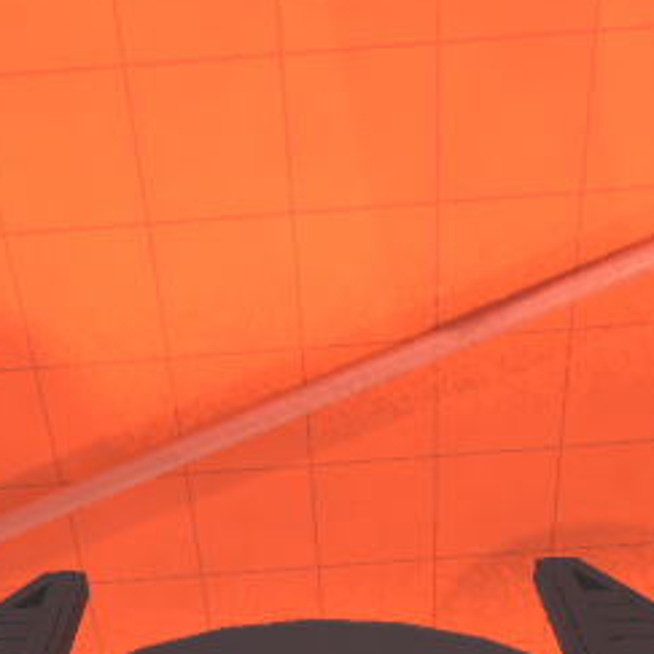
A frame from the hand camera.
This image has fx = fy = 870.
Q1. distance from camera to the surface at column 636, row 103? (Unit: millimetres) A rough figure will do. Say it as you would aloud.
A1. One hundred eighty-nine millimetres

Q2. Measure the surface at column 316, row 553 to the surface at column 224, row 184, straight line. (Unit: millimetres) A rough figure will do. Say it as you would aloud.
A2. Ninety-seven millimetres

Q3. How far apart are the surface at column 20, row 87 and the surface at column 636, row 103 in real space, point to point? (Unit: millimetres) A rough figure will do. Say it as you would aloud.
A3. One hundred twenty-five millimetres

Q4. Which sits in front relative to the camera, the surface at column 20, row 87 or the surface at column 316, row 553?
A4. The surface at column 20, row 87

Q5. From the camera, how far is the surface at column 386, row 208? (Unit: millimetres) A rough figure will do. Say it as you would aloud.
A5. One hundred ninety-four millimetres

